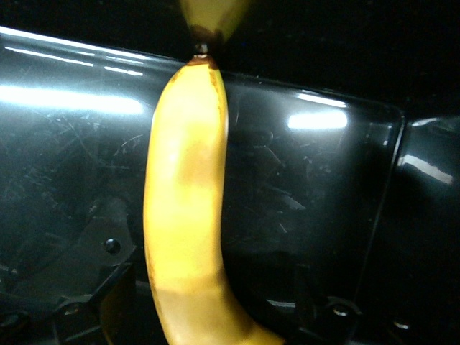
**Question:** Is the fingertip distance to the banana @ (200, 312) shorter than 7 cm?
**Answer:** Yes

